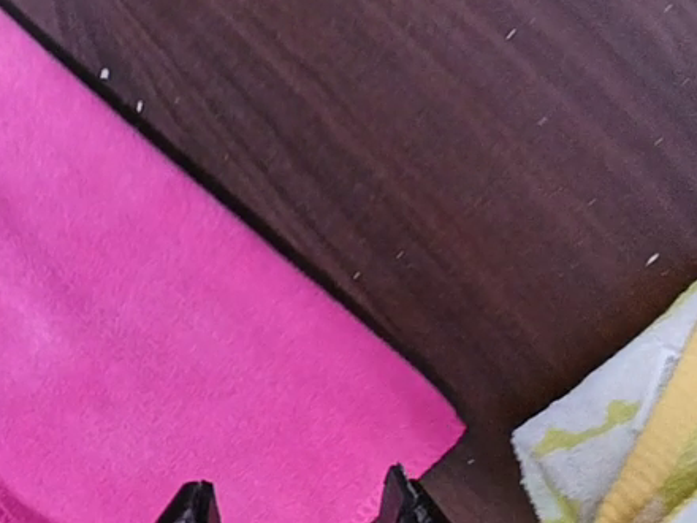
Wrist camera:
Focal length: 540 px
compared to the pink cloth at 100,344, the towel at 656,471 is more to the right in this shot.
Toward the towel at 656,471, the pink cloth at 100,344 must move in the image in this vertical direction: down.
